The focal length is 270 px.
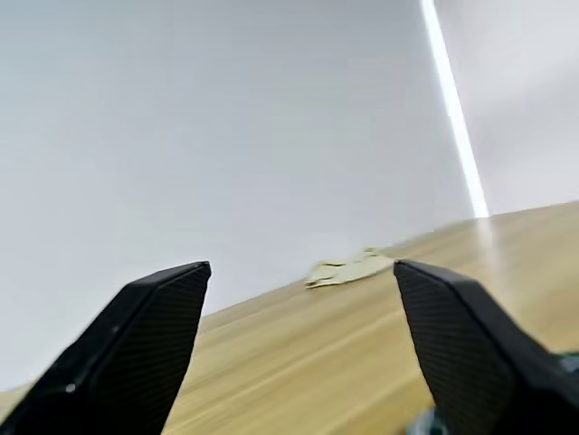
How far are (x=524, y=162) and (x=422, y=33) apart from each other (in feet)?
1.729

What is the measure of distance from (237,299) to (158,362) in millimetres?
613

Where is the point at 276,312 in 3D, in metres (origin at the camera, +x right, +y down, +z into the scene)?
(-0.038, 0.151, 0.543)

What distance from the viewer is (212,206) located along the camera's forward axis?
2.064 ft

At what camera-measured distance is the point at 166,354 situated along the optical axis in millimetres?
71

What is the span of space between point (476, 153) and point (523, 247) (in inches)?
20.72

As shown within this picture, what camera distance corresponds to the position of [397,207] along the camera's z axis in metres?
0.828

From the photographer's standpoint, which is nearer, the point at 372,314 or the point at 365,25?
the point at 372,314

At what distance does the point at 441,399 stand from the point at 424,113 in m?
0.996

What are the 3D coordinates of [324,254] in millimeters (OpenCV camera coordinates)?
(78, 49, 739)

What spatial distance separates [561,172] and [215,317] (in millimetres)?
967

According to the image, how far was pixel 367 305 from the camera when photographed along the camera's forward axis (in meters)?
0.429

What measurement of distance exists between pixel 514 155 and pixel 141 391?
105.6cm

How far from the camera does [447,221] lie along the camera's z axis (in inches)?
35.06

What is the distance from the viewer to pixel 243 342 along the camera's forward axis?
42.3 centimetres

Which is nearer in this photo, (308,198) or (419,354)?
(419,354)

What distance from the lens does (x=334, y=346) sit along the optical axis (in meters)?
0.330

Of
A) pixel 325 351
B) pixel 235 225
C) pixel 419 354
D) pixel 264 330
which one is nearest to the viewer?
pixel 419 354

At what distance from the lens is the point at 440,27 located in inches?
35.49

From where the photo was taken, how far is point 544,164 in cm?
75.8

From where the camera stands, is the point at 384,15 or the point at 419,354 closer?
the point at 419,354

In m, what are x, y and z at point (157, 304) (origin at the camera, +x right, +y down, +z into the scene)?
(-0.034, 0.017, 0.067)

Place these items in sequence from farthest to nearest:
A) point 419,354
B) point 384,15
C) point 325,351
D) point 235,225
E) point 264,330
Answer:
point 384,15 > point 235,225 > point 264,330 > point 325,351 > point 419,354
